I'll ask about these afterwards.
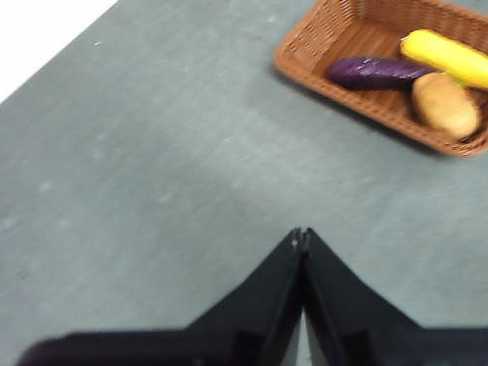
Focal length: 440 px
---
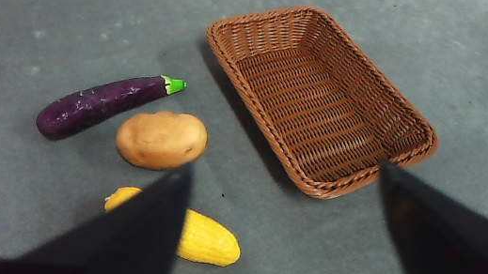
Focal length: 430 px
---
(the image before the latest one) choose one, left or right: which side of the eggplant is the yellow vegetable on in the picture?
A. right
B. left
A. right

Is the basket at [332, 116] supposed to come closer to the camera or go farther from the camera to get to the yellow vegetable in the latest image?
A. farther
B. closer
B. closer

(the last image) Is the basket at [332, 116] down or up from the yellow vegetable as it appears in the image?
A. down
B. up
B. up

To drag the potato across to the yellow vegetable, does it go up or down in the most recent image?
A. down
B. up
A. down

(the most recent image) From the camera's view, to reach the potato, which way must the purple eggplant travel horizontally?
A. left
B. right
B. right

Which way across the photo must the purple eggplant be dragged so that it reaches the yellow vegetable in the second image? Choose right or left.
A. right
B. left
A. right

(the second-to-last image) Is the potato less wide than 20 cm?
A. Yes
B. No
A. Yes

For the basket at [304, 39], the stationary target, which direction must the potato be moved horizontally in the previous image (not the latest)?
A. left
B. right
A. left

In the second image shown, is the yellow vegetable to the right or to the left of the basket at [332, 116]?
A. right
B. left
B. left

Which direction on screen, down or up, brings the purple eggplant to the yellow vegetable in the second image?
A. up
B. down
B. down

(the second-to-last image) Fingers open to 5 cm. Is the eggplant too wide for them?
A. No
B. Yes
A. No

